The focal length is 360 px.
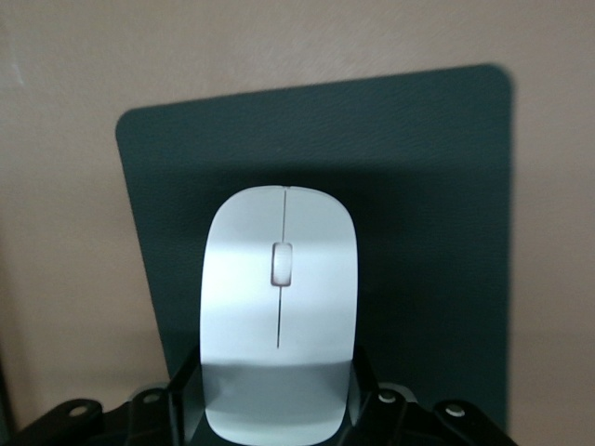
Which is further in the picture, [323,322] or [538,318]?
[538,318]

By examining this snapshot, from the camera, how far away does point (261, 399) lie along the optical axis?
0.470 feet

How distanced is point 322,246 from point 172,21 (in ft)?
0.352

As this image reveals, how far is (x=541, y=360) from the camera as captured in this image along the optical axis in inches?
6.59

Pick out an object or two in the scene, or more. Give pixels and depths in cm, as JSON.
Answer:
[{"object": "white mouse", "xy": [279, 307], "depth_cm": 13.9}]

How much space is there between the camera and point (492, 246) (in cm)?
15.6

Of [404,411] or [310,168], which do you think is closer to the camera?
[404,411]

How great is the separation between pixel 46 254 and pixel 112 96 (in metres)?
0.081

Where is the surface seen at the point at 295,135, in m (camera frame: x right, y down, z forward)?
(-0.002, -0.038, 0.149)

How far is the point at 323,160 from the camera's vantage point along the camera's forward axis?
0.151m

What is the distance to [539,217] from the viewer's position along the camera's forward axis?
15.3cm

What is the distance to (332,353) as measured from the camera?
14.0 cm

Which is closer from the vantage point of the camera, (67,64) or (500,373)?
(67,64)

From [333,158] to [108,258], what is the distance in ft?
0.370

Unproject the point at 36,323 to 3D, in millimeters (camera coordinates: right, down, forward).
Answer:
(-130, 48, 176)

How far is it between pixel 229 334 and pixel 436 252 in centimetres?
9.4

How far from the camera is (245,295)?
13.8 centimetres

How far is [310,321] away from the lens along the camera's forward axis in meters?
0.139
